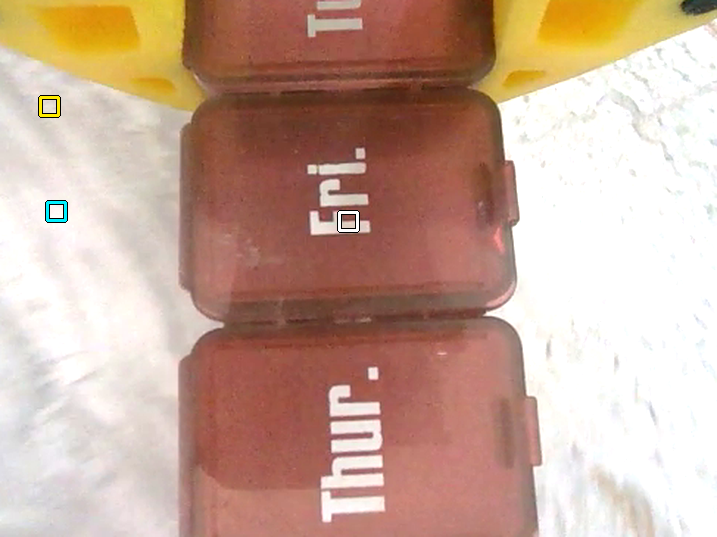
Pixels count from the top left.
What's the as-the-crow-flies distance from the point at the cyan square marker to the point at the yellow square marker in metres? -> 0.021 metres
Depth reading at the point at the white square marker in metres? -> 0.068 metres
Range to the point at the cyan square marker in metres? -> 0.108 metres
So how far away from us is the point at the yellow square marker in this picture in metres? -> 0.111 metres
